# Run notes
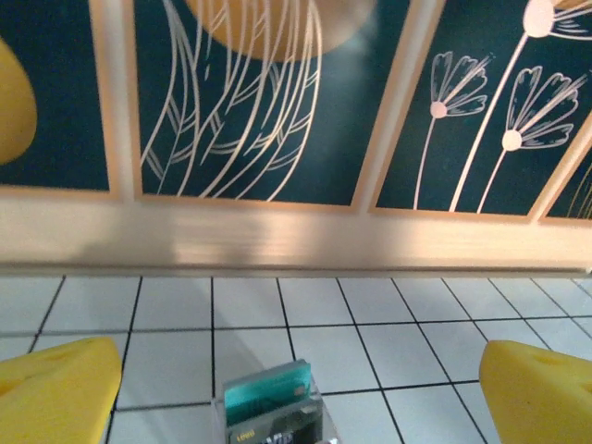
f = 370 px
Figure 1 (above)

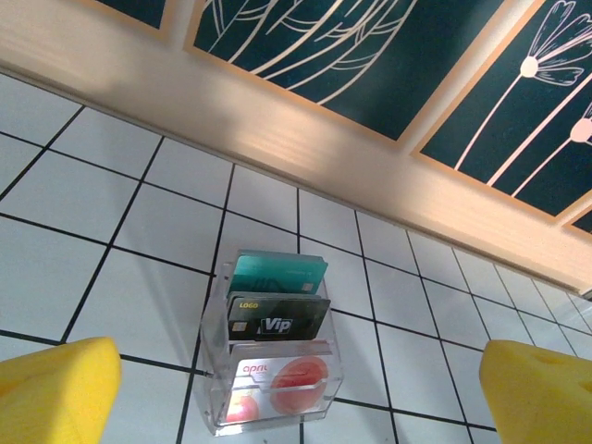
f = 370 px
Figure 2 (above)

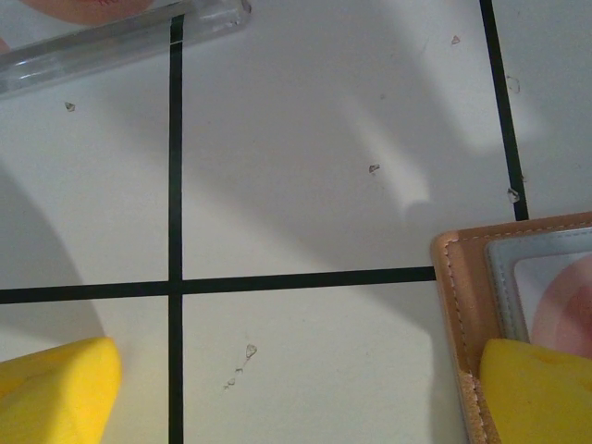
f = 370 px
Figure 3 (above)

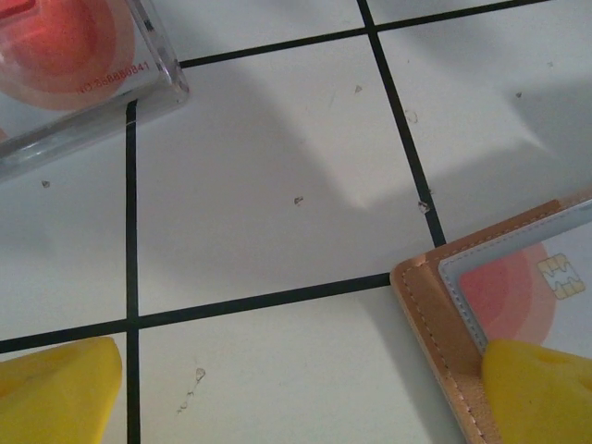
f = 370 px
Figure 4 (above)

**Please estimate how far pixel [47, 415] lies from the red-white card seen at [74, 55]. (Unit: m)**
0.109

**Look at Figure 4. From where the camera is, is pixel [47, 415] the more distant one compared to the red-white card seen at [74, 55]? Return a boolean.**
false

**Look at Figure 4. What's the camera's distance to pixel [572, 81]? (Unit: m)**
0.132

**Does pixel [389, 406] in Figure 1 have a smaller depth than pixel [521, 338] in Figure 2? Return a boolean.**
true

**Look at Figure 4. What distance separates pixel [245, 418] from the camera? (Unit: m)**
0.102

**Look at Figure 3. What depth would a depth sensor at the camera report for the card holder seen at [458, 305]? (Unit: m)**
0.098

